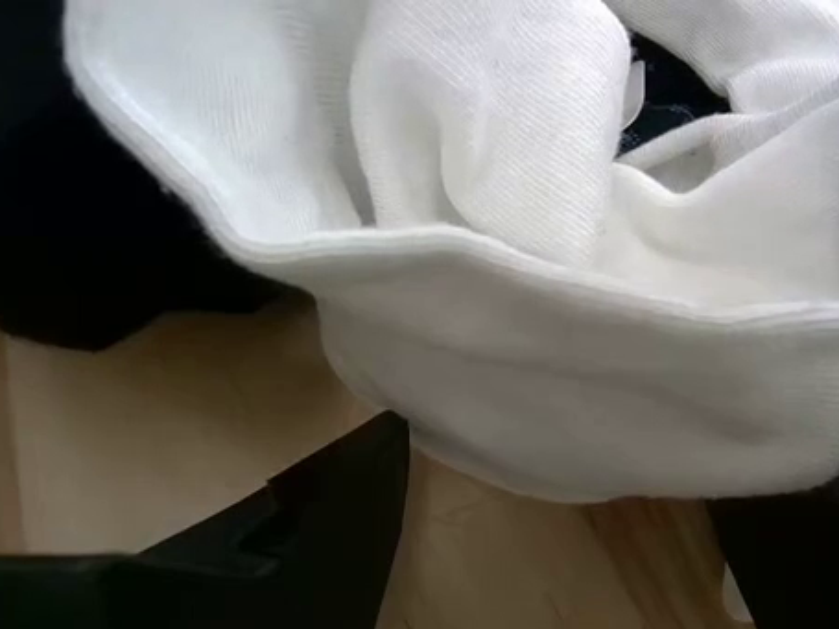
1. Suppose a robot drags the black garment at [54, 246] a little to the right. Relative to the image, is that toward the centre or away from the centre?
Toward the centre.
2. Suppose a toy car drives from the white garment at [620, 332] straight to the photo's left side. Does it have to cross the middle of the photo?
Yes.
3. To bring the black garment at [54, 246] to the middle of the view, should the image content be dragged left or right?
Right.
